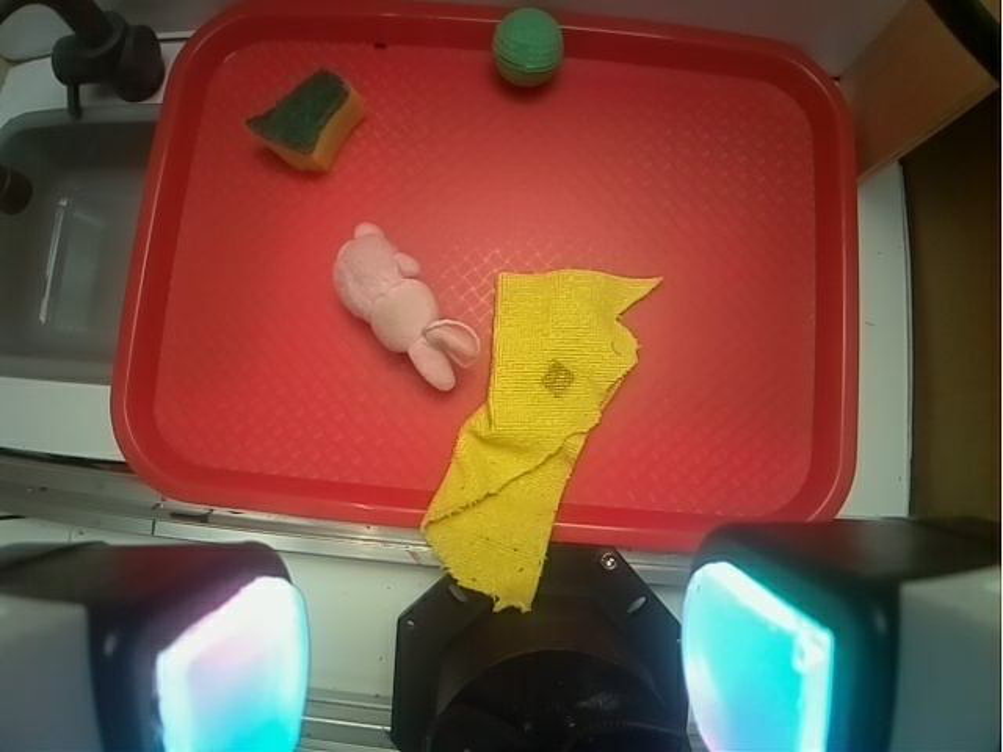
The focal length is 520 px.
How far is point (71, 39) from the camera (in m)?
0.295
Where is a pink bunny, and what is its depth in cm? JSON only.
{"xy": [394, 300], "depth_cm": 27.5}
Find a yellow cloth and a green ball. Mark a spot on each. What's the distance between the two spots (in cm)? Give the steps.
Yellow cloth: at (541, 408), depth ≈ 29.2 cm
Green ball: at (528, 44), depth ≈ 29.1 cm
Offset in the image plane ≈ 21.1 cm
Depth offset = 29.2 - 29.1 = 0.1 cm
Total distance = sqrt(offset in the image plane^2 + depth offset^2) = sqrt(21.1^2 + 0.1^2) = 21.1 cm
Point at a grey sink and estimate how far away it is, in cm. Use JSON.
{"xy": [63, 253], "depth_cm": 32.0}
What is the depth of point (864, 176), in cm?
30.4
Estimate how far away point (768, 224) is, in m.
0.310
